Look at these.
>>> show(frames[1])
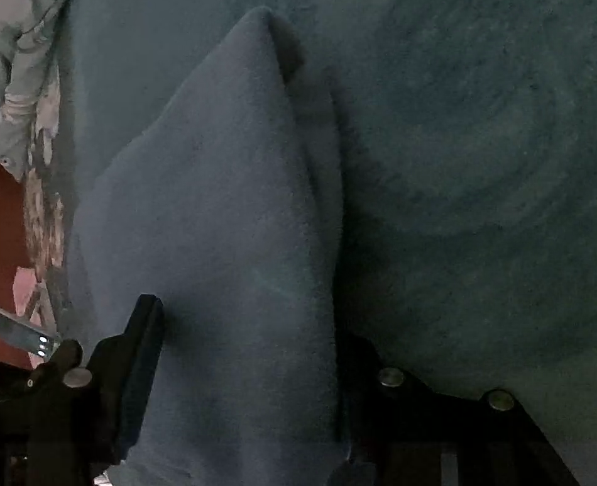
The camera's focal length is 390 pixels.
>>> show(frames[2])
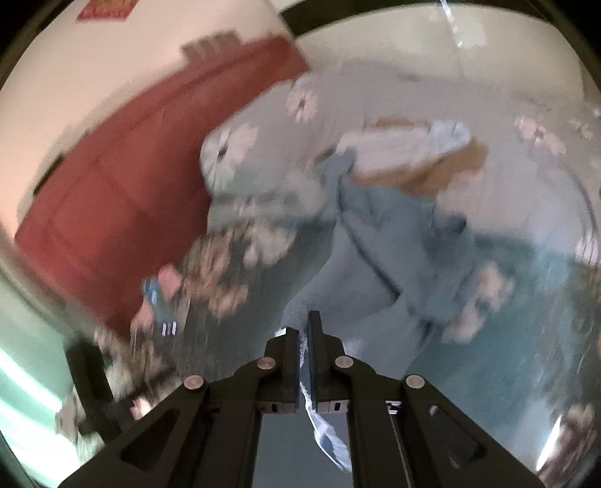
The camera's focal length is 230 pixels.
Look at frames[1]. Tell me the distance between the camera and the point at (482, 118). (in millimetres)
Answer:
81 mm
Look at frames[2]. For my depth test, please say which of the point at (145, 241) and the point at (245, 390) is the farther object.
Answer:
the point at (145, 241)
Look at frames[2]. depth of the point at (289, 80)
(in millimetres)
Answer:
988 mm
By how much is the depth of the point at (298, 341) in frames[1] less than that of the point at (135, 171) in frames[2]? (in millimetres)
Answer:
508 mm
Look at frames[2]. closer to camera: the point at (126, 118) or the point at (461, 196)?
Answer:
the point at (461, 196)
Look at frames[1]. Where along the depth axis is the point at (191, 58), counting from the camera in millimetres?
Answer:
168 mm
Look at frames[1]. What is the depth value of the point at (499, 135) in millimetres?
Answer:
79 mm
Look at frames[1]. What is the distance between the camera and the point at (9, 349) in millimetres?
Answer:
631 mm
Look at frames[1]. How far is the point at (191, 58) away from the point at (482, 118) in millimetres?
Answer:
144 mm
